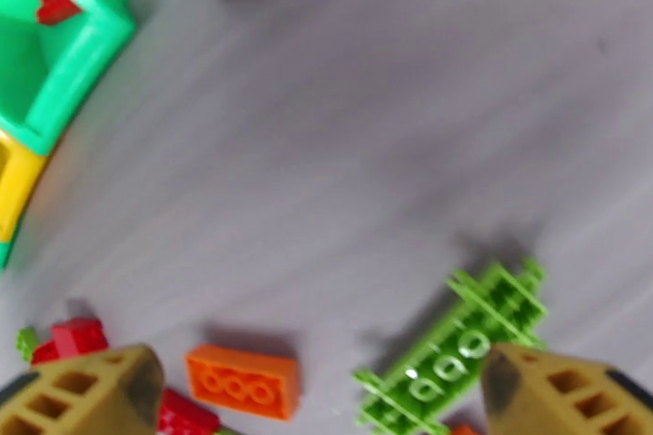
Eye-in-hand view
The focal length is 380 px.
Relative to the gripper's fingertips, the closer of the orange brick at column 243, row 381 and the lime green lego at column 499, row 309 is the lime green lego.
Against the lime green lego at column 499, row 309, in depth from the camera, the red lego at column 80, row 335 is farther.
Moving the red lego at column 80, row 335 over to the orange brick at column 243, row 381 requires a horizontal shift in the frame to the right.
